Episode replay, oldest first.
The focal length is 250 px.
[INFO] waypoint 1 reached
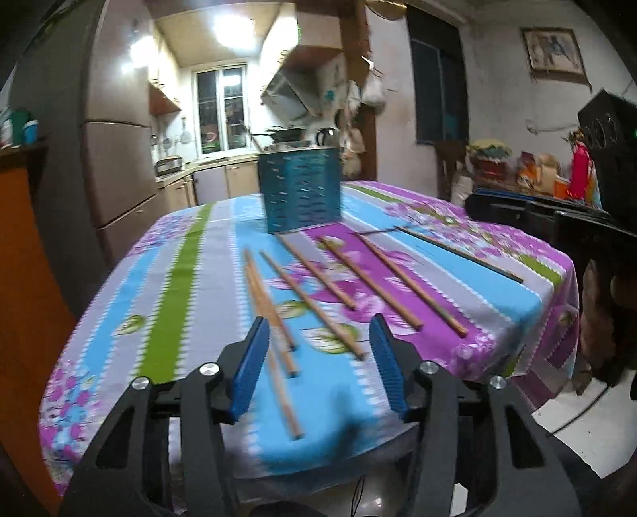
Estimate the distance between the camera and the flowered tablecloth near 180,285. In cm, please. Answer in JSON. {"estimate_cm": 27.4}
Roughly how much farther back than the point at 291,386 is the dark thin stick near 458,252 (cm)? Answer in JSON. {"estimate_cm": 14.9}
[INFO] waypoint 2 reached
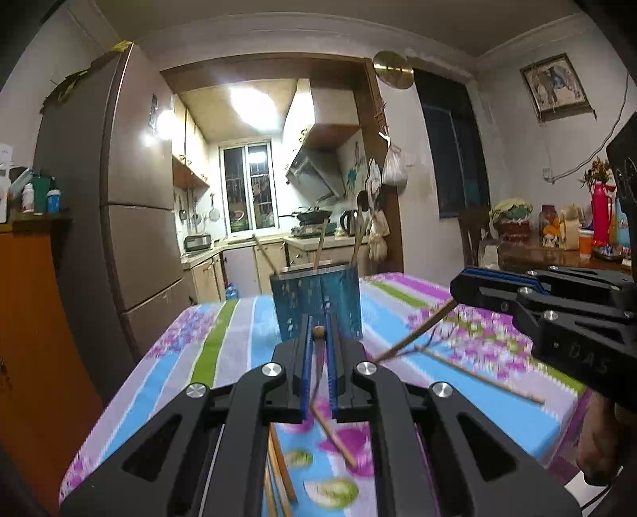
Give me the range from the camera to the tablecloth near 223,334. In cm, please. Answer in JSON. {"estimate_cm": 49.5}
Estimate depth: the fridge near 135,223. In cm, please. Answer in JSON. {"estimate_cm": 69.1}
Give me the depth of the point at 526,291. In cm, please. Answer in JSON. {"estimate_cm": 8.2}
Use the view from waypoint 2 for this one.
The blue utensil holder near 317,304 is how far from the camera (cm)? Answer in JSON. {"estimate_cm": 38.2}
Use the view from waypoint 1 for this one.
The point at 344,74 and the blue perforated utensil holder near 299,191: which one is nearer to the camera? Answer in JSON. {"estimate": "blue perforated utensil holder near 299,191"}
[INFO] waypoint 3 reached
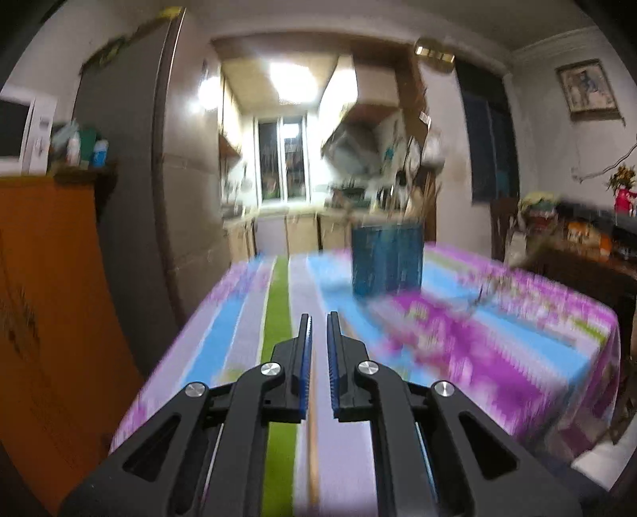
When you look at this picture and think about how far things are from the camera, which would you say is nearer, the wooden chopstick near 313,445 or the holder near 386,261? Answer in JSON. {"estimate": "wooden chopstick"}
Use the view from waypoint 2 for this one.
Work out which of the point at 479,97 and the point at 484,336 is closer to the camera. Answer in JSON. {"estimate": "point at 484,336"}
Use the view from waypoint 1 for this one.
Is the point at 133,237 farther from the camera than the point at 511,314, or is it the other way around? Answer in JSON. {"estimate": "point at 133,237"}
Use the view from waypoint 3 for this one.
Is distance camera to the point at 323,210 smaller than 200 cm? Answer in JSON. {"estimate": false}
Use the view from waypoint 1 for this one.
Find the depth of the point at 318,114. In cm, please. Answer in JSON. {"estimate_cm": 198.2}
